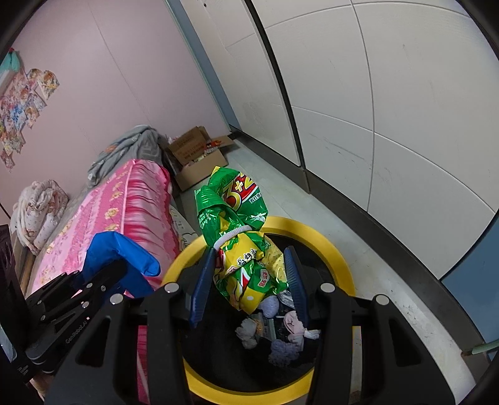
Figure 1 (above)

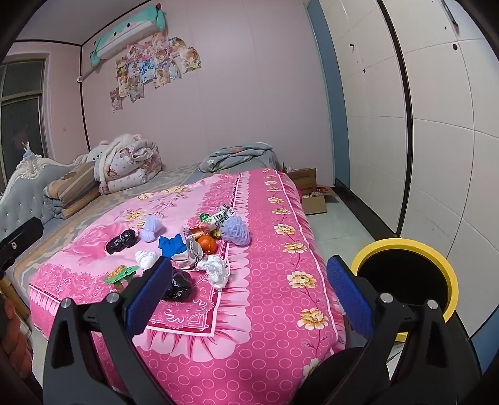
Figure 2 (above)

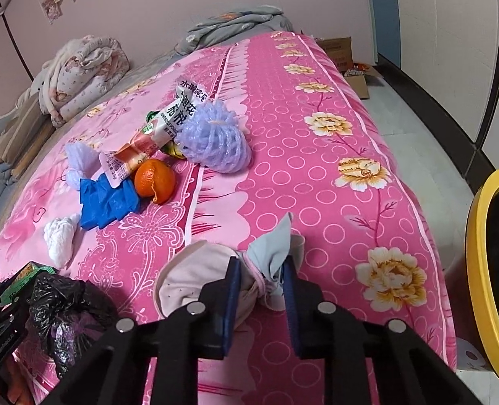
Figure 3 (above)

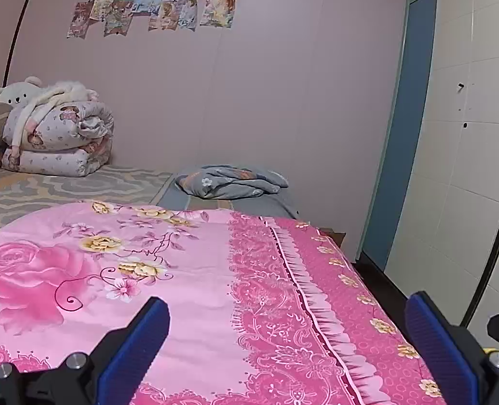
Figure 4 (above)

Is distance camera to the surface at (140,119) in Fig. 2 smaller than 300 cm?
Yes.
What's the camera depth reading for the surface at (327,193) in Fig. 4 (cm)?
192.9 cm.
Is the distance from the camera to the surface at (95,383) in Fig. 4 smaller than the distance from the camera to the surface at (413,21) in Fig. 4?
Yes.
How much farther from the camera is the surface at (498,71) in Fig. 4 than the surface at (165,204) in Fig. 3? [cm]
61.9 cm.
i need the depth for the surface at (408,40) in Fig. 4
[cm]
158.7 cm.
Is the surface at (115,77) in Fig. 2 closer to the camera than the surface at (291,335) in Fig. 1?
No.
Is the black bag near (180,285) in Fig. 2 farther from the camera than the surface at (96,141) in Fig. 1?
No.
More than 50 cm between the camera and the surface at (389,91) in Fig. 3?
Yes.
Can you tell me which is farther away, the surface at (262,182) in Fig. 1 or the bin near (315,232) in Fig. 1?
The surface at (262,182) in Fig. 1.
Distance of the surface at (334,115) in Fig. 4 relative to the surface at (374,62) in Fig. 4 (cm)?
49.2 cm.
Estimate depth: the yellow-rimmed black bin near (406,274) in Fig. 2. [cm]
35.0 cm.
